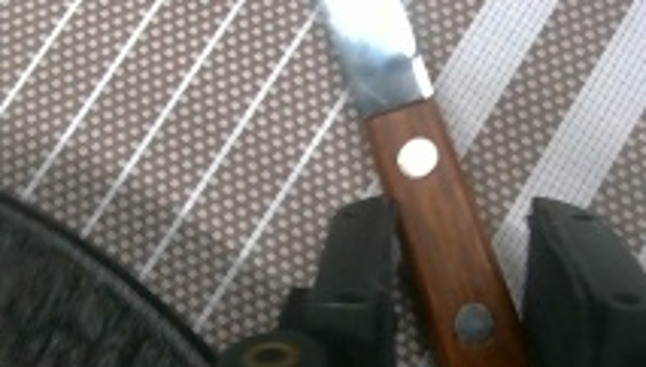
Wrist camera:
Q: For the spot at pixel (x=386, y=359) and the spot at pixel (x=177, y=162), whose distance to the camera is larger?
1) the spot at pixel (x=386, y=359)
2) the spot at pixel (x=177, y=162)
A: 2
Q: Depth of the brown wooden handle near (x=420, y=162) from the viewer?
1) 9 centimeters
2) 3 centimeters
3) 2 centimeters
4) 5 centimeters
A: 1
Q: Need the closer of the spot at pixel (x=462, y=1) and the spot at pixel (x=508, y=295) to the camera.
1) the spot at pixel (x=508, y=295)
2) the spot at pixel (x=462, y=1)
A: 1
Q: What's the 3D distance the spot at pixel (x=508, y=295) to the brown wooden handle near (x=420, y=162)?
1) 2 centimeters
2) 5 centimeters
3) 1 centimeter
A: 1
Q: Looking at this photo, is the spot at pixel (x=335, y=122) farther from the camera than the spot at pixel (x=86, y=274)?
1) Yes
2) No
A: 1
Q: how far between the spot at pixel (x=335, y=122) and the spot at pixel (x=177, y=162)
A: 3 centimeters
